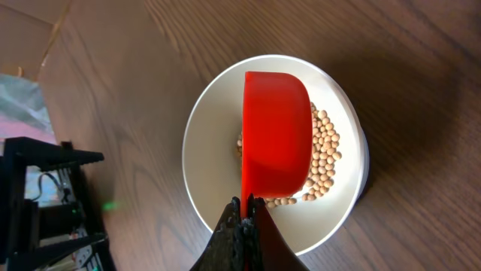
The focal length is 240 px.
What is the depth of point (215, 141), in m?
0.269
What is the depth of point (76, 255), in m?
0.491
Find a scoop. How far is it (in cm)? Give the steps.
Location: (276, 113)
Edges: (242, 144), (311, 146)
Size in the image = sqrt((311 - 242)**2 + (146 - 144)**2) = 69 px
Actual size ~ 2.8 cm
Depth = focal length * actual size / size in the image = 240 * 2.8 / 69 = 9.7 cm
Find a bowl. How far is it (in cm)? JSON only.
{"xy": [308, 220], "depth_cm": 21.5}
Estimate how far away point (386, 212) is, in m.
0.236
